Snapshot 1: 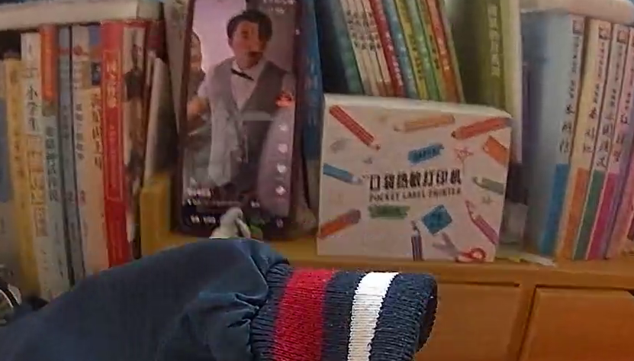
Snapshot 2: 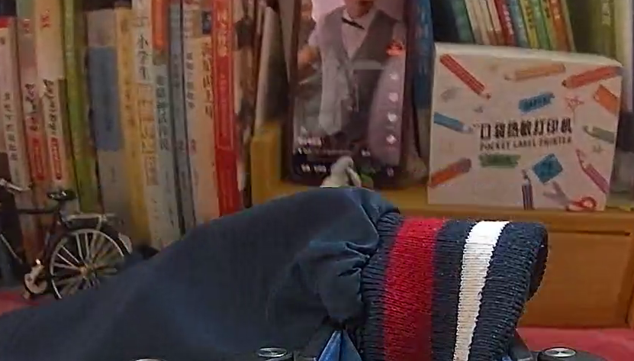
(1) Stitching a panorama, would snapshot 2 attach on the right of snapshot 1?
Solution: no
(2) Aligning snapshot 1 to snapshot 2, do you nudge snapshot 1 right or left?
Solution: right
